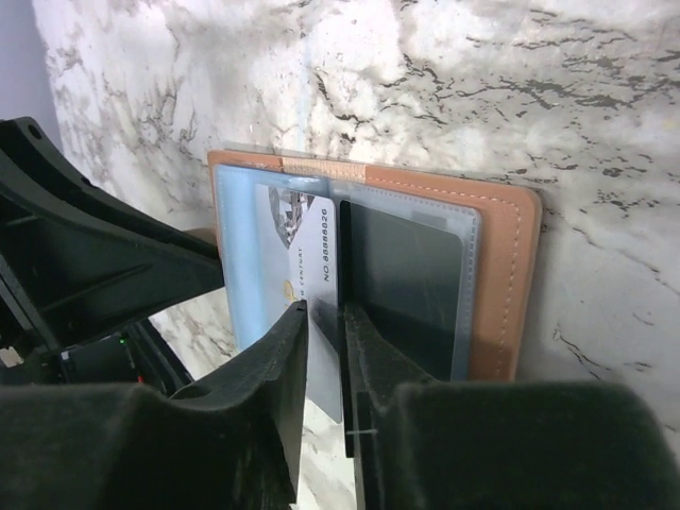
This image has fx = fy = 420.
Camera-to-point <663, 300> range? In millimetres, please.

84 millimetres.

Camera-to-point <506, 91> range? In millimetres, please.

98 millimetres.

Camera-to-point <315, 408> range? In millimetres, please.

202 millimetres.

